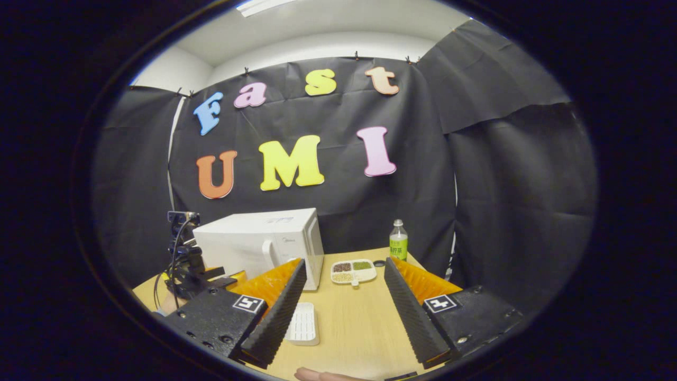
From where the picture was taken, pixel (199,234) is about 405mm away.
Pixel (354,66) has a depth from the camera of 764mm.
Between pixel (376,67) and pixel (256,281), the nearer to the camera turns out to be pixel (256,281).
As far as I can tell, pixel (356,127) is 770mm from the camera.
The distance between the lens and pixel (277,183) is 777mm.
As far as I can tell, pixel (380,151) is 759mm from the camera.
